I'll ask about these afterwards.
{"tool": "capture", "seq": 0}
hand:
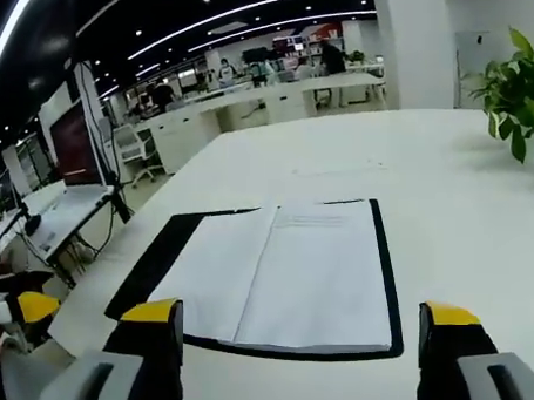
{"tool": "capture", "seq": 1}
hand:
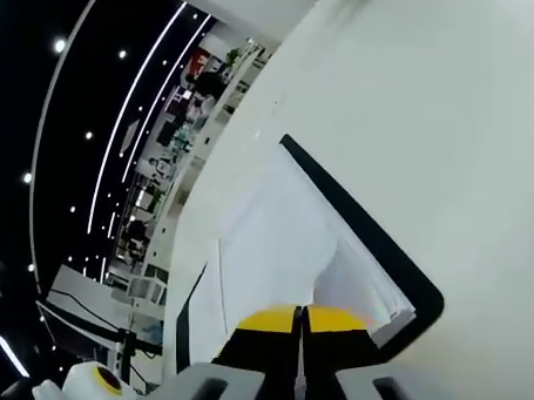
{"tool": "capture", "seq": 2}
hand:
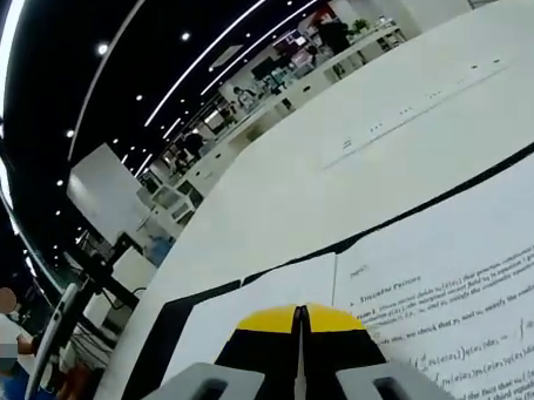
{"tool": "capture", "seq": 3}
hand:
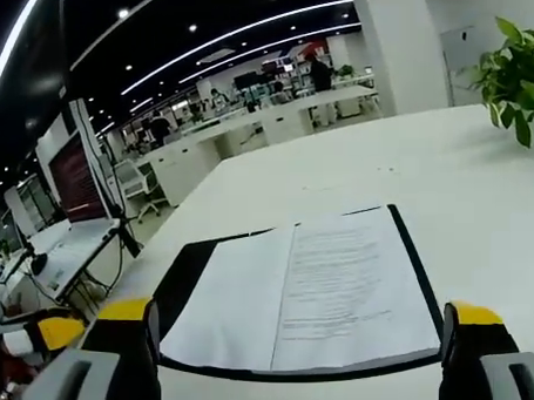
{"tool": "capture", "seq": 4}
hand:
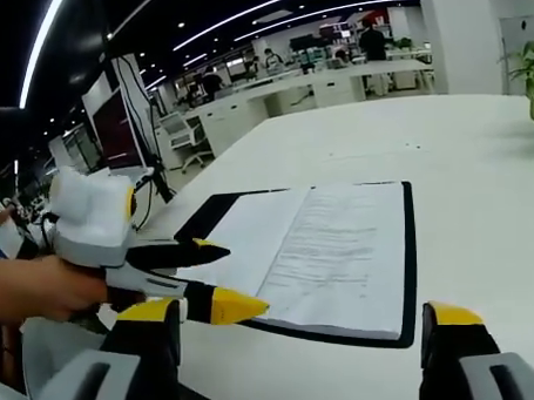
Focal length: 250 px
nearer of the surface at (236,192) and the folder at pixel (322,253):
The folder at pixel (322,253).
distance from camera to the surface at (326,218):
399 millimetres.
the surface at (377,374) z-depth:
180 millimetres.
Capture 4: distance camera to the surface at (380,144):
592 millimetres.
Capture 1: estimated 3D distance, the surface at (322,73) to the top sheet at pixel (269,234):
276 millimetres.
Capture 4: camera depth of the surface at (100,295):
163 millimetres.
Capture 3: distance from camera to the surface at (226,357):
270 millimetres.
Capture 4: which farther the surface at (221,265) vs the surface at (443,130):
The surface at (443,130).
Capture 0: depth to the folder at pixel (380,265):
314 millimetres.
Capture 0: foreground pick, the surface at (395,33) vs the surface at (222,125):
The surface at (395,33).
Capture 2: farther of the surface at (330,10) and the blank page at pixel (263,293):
The surface at (330,10).
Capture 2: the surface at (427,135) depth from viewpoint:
190 millimetres.
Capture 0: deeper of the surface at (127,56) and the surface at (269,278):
The surface at (127,56).
